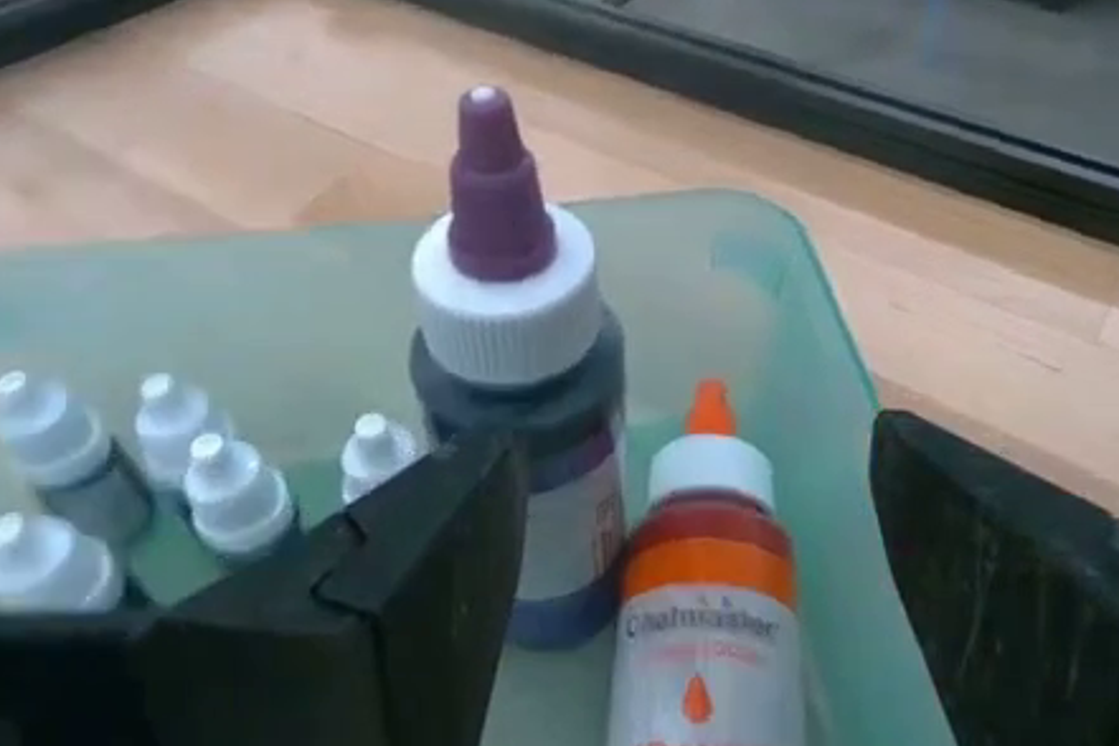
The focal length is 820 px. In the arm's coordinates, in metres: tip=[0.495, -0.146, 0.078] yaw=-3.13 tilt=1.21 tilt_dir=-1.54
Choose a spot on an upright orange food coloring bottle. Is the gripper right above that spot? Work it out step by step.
Upright orange food coloring bottle: at (699, 589)
Spot straight below the gripper: (712, 628)
Gap right in the image ≈ -0.002 m
Gap up in the image ≈ 0.007 m
Image right, in the arm's axes = (cos(yaw), sin(yaw)) = (cos(-3.13), sin(-3.13)) = (-1.000, -0.012)
Image up, in the arm's axes = (-sin(yaw), cos(yaw)) = (0.012, -1.000)
Move = gap right * image right + gap up * image up = -0.002 * (-1.000, -0.012) + 0.007 * (0.012, -1.000) = (0.002, -0.007) m
New position = tip + move = (0.495, -0.146) + (0.002, -0.007) = (0.497, -0.153) m
Length of the move = sqrt(0.002^2 + (-0.007)^2) = 0.007 m
Lined up (within 0.02 m)? 0.007 < 0.02, so yes
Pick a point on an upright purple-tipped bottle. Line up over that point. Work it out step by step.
Upright purple-tipped bottle: at (513, 348)
Spot straight below the gripper: (712, 628)
Gap right in the image ≈ -0.027 m
Gap up in the image ≈ 0.014 m
Image right, in the arm's axes = (cos(yaw), sin(yaw)) = (cos(-3.13), sin(-3.13)) = (-1.000, -0.012)
Image up, in the arm's axes = (-sin(yaw), cos(yaw)) = (0.012, -1.000)
Move = gap right * image right + gap up * image up = -0.027 * (-1.000, -0.012) + 0.014 * (0.012, -1.000) = (0.027, -0.014) m
New position = tip + move = (0.495, -0.146) + (0.027, -0.014) = (0.522, -0.160) m
Length of the move = sqrt(0.027^2 + (-0.014)^2) = 0.030 m
Already lined up (within 0.02 m)? 0.030 >= 0.02, so no
